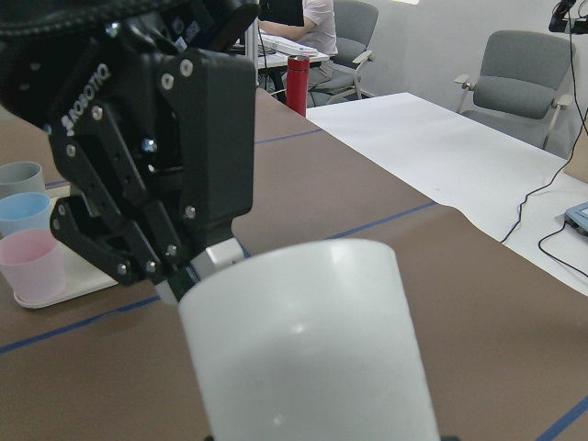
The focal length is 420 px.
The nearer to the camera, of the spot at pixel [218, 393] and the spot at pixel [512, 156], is the spot at pixel [218, 393].
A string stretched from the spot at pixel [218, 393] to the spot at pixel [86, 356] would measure 45.2 centimetres.
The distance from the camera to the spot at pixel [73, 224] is 21.8 centimetres.
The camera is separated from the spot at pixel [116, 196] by 19.9 centimetres.
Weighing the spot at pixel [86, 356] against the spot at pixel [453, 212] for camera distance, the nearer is the spot at pixel [86, 356].
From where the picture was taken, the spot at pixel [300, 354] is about 12.0 centimetres away.
